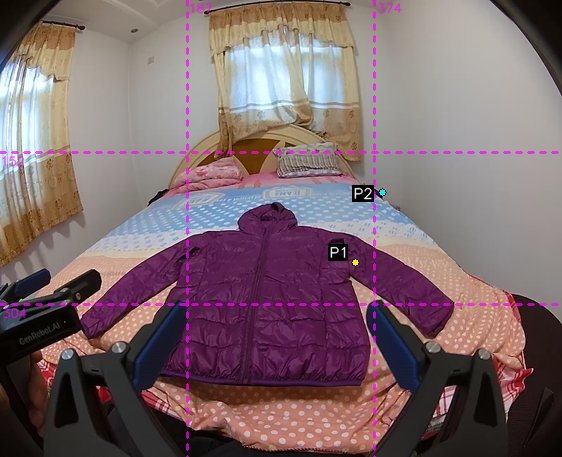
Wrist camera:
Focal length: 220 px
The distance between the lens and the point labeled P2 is 2.1 m.
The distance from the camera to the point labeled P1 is 0.5 m.
